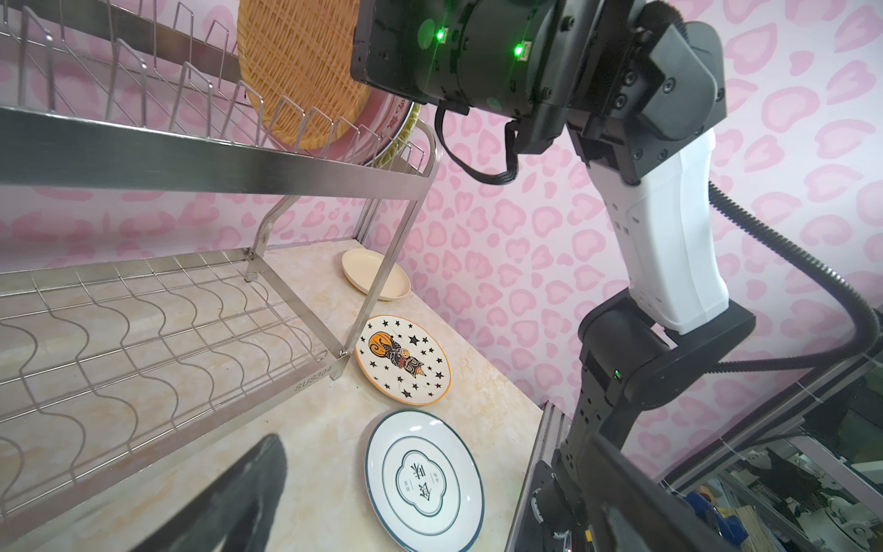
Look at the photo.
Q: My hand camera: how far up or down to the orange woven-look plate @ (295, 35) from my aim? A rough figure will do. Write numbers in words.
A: up by one hundred fifty-four millimetres
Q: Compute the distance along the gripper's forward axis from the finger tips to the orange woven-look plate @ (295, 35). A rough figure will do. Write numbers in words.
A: three hundred thirty-six millimetres
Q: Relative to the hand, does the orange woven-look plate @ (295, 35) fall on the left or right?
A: left
